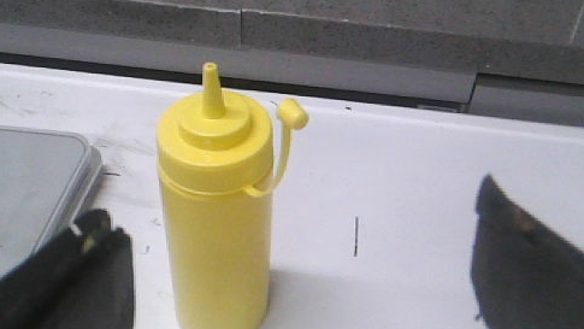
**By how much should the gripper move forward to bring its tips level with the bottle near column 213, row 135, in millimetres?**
163

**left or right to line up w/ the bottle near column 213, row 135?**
left

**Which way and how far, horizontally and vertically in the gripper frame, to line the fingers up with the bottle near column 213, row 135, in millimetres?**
left 39, down 53

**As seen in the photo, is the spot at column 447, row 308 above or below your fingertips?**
below

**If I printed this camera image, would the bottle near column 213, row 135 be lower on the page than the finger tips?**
no

